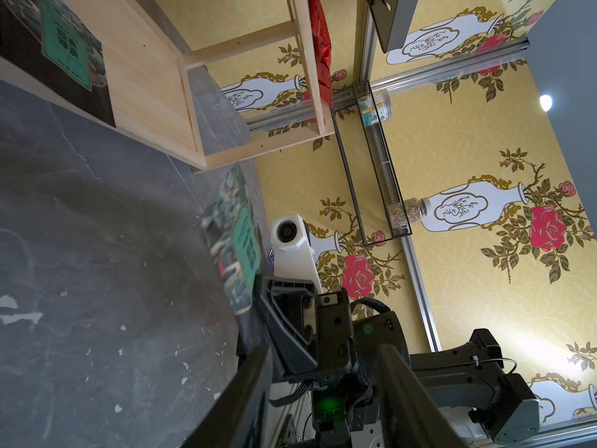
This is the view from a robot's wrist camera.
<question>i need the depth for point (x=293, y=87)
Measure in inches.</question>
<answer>Close to 29.8 inches.</answer>
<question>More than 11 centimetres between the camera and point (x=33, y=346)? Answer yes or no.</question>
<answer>yes</answer>
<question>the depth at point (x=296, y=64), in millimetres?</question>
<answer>Close to 670 millimetres.</answer>
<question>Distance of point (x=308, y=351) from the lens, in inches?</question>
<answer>Around 7.2 inches.</answer>
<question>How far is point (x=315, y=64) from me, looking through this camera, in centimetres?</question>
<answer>21.9 centimetres, roughly.</answer>
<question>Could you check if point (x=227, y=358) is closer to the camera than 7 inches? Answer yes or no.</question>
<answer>no</answer>
